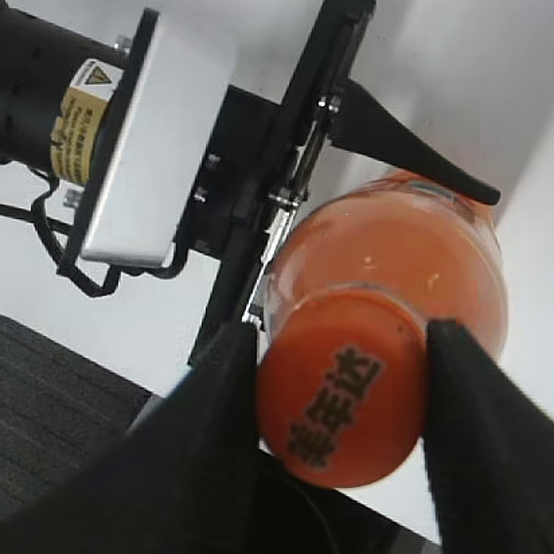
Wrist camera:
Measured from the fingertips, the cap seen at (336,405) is 19 mm away.
